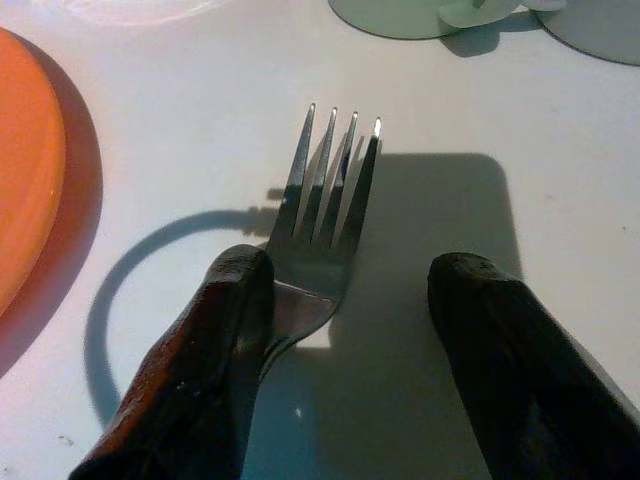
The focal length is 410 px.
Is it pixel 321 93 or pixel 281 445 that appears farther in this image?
pixel 321 93

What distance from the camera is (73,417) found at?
97 mm

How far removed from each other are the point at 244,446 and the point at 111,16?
0.20 meters

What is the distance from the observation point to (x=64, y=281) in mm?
116

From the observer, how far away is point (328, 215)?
0.12 metres

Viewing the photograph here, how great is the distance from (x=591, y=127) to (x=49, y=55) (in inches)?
8.38

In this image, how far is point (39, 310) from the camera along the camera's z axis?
0.369 feet

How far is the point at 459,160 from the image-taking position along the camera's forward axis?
5.08 inches

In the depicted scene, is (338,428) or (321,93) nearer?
(338,428)

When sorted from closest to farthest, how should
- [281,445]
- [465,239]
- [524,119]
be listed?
[281,445]
[465,239]
[524,119]

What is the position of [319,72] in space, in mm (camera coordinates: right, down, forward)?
(0, -63, 156)

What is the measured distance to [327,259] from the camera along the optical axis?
112 millimetres

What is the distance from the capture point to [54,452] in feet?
0.31

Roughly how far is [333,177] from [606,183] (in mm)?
82

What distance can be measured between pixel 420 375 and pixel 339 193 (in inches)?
2.23

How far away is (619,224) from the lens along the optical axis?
0.11 meters

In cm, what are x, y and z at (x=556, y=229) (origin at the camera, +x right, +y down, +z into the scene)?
(6.6, -0.2, 11.4)

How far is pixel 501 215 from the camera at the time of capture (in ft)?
0.39

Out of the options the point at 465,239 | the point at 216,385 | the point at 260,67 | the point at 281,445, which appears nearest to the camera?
the point at 216,385

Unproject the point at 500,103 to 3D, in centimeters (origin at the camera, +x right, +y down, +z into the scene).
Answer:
(6.3, -4.6, 14.1)

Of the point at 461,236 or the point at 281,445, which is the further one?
the point at 461,236

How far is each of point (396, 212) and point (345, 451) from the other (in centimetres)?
6.5

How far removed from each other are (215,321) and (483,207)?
86 millimetres
